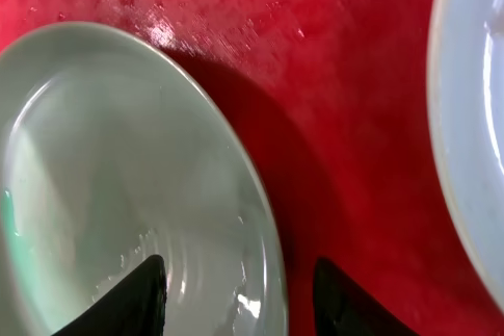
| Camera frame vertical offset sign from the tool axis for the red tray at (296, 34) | up |
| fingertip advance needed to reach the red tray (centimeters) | 4 |
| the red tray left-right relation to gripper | right |
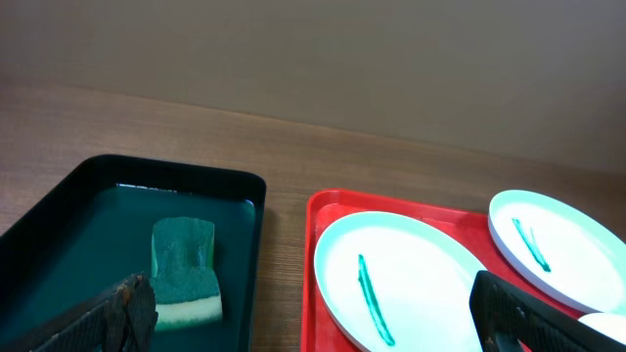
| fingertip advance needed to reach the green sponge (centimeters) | 11 |
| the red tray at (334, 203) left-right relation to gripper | right |
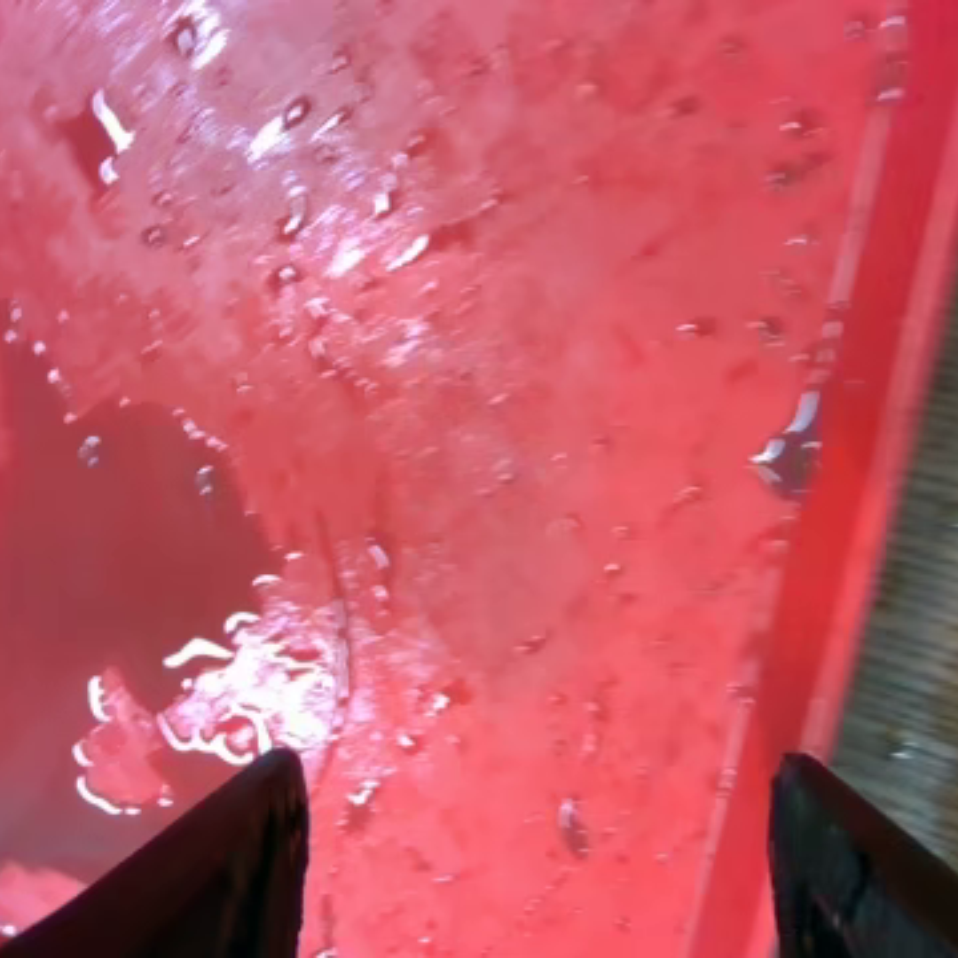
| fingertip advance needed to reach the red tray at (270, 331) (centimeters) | 10 |
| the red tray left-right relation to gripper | left |
